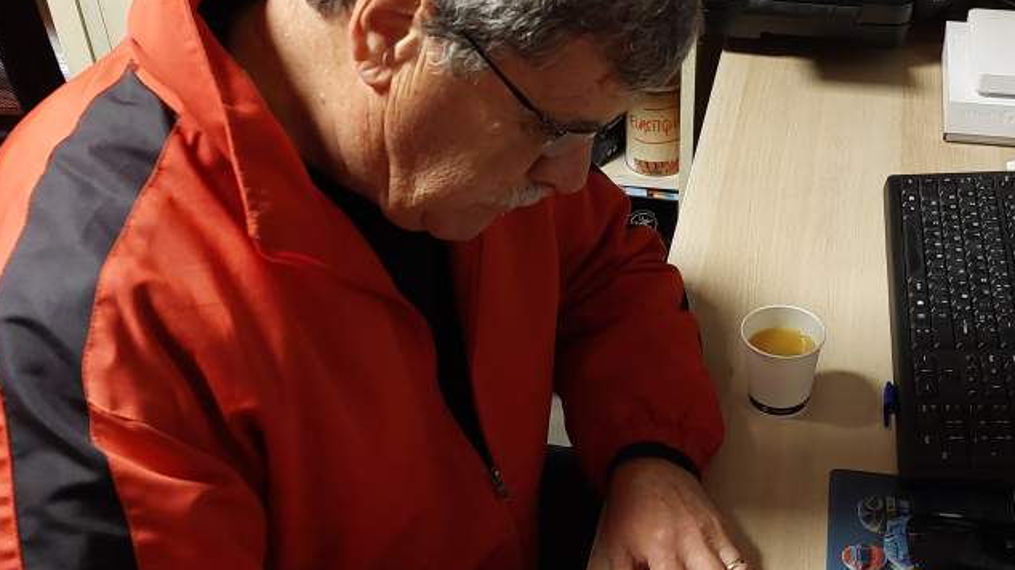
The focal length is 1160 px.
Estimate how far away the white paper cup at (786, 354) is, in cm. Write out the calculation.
Endpoints: (781, 305), (781, 416)
True size: about 10.6 cm
Size in the image = 416 - 305 = 111 px
Depth = focal length * true size / size in the image = 1160 * 10.6 / 111 = 110.8 cm
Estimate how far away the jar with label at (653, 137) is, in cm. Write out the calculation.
Endpoints: (659, 91), (658, 179)
True size: about 14.3 cm
Size in the image = sqrt((659 - 658)^2 + (179 - 91)^2) = 88 px
Depth = focal length * true size / size in the image = 1160 * 14.3 / 88 = 188.5 cm
